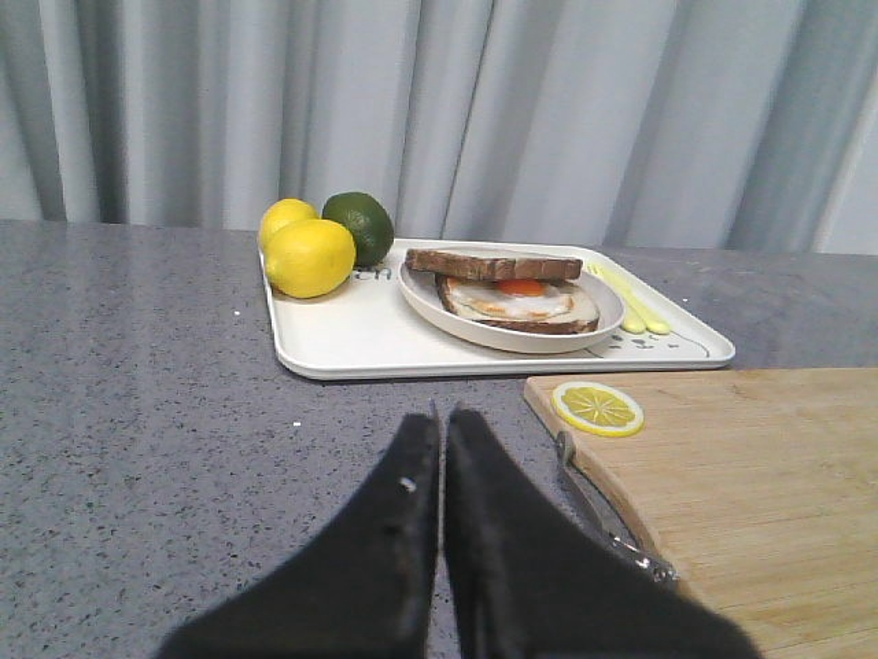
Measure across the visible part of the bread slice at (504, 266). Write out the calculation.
Actual size ≈ 15.5 cm
Edges: (405, 261), (580, 270)
Size in the image = √((580 − 405)² + (270 − 261)²) = 175 px
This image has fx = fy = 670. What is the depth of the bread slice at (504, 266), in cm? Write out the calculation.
Distance = focal length × actual size / size in the image = 670 × 15.5 / 175 = 59.3 cm
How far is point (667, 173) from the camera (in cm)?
86.5
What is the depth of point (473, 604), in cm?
8.4
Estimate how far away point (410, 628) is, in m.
0.06
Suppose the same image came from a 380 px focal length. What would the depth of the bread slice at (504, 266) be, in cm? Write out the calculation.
Distance = focal length × actual size / size in the image = 380 × 15.5 / 175 = 33.7 cm
